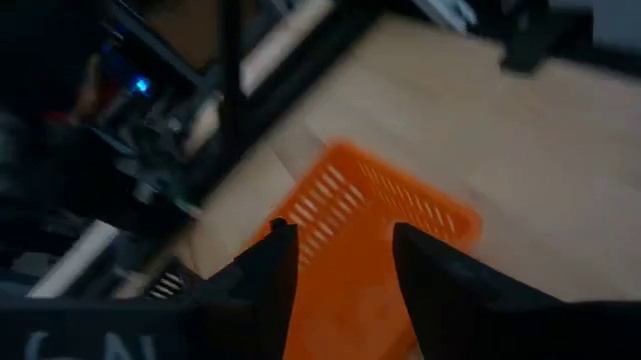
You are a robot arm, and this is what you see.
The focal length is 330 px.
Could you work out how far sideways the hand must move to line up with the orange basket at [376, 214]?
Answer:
right 3 centimetres
